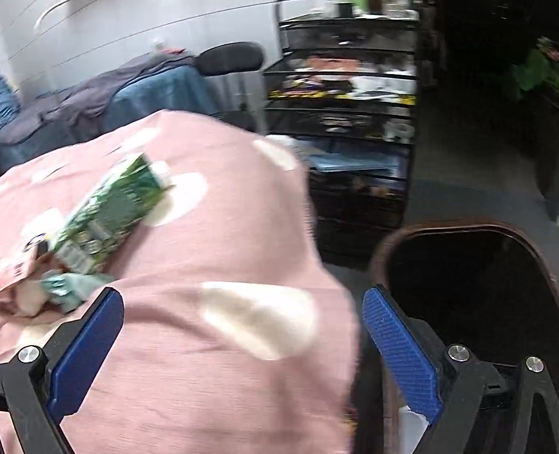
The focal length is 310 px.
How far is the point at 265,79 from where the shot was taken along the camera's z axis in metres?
0.607

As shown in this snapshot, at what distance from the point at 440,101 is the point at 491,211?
1.647 meters

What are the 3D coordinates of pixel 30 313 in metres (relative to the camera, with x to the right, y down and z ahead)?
(-0.233, 0.089, 0.218)

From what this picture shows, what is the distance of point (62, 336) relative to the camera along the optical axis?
0.074 metres

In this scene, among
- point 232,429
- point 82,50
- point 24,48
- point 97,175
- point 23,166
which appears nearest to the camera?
point 232,429

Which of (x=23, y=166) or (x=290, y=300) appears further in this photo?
(x=23, y=166)

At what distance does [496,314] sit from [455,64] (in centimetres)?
340.9

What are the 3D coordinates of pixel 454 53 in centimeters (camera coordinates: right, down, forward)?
(197.2, -180.5, 257.9)

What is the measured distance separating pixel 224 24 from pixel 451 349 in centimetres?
141.8

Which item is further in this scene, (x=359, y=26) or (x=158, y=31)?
(x=158, y=31)

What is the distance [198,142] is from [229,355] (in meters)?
0.276

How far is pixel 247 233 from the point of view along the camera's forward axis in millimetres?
250

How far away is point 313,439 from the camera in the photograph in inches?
5.77

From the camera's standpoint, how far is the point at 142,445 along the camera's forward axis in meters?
0.113

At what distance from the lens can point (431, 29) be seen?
2.264m

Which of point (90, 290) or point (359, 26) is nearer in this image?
point (90, 290)

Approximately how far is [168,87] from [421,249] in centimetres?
105.7

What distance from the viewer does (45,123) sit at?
0.851 m

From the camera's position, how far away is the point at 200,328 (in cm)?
16.4

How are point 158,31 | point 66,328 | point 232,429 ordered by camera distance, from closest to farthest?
point 66,328 → point 232,429 → point 158,31

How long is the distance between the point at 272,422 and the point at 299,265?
15.4 cm

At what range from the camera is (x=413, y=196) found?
55.56 inches

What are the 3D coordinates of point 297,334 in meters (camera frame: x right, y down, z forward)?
(0.010, 0.059, 0.162)
